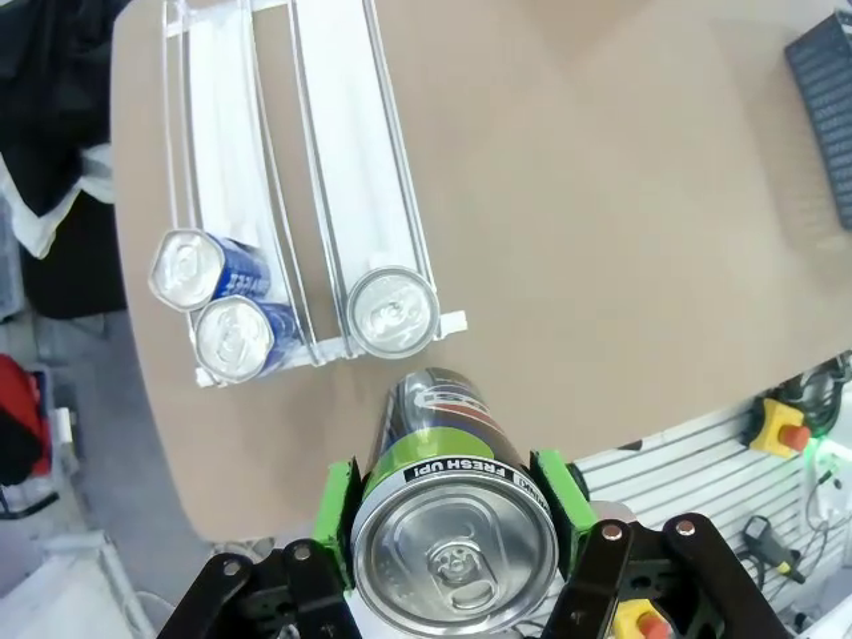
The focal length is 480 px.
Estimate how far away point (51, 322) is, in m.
1.221
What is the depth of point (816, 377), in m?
0.634
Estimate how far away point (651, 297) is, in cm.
45.1
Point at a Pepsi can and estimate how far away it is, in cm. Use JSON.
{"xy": [246, 338], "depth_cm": 27.5}
